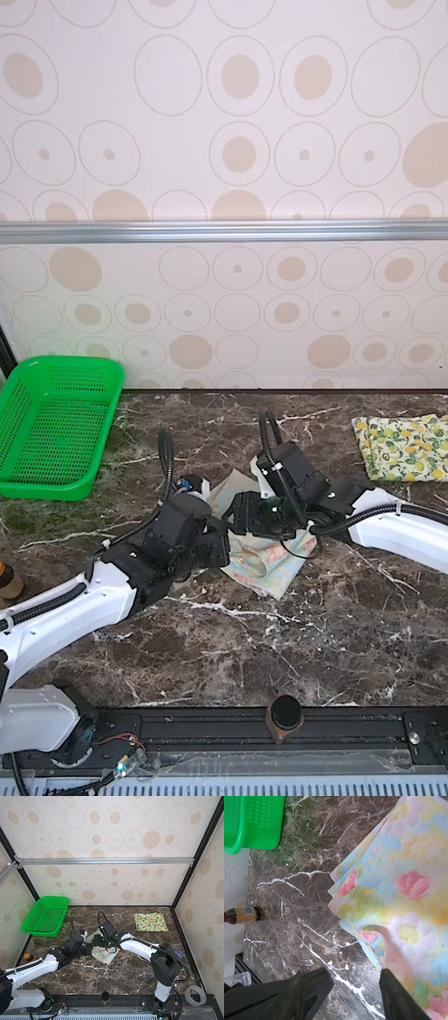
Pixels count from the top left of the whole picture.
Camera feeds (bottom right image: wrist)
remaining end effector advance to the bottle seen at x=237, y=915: 250 mm
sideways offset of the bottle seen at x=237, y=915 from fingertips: Left by 292 mm
